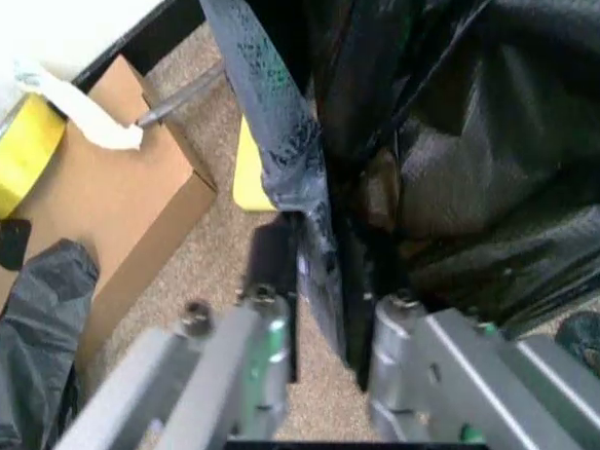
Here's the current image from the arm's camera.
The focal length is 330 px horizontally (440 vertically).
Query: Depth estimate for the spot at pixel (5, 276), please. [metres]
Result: Depth: 0.369 metres.
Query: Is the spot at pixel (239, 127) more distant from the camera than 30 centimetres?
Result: yes
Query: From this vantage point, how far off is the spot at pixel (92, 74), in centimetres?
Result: 41.9 centimetres.
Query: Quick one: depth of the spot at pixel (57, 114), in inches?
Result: About 15.3 inches from the camera.
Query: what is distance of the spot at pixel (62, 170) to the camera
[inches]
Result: The depth is 14.9 inches.
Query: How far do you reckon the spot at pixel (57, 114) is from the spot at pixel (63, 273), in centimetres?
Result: Looks like 15.9 centimetres.
